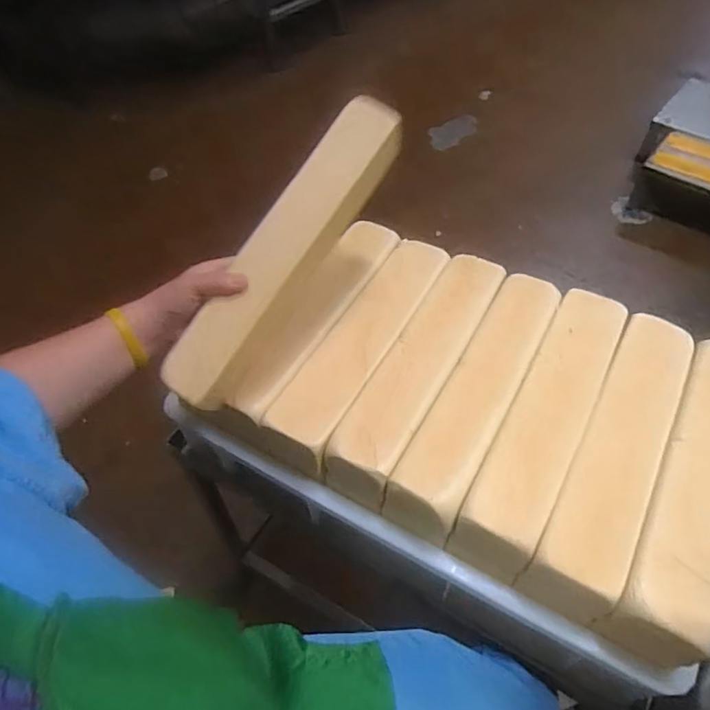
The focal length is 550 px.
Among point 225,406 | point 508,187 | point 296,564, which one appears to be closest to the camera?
point 225,406

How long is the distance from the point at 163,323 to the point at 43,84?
5.044 ft

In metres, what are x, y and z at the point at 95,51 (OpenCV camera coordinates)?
(-0.720, -0.844, 1.527)

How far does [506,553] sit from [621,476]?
139mm

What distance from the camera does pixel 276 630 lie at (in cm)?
54.0

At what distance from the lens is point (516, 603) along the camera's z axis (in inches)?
21.77

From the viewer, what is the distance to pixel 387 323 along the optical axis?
0.680 meters

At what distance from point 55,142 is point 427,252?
62.43 inches

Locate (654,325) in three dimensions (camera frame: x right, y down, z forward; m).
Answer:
(0.356, -0.036, 0.653)

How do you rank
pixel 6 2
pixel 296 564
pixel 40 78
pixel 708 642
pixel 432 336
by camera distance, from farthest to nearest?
pixel 40 78 → pixel 6 2 → pixel 296 564 → pixel 432 336 → pixel 708 642

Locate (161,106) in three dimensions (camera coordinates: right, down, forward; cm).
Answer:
(-60.4, -77.6, 171.6)

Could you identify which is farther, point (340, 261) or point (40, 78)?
point (40, 78)

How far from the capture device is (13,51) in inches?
60.19

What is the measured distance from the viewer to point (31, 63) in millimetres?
1551

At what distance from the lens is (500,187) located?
203.2cm

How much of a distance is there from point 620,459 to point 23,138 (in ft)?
6.381

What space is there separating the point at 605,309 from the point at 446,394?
22.8cm

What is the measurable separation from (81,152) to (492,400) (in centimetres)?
174.7

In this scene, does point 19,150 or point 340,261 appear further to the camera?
point 19,150

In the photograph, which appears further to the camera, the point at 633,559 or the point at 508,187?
the point at 508,187

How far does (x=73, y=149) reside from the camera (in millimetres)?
1803

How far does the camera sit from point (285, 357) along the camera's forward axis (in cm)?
63.0

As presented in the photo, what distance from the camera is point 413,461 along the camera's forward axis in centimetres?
56.9
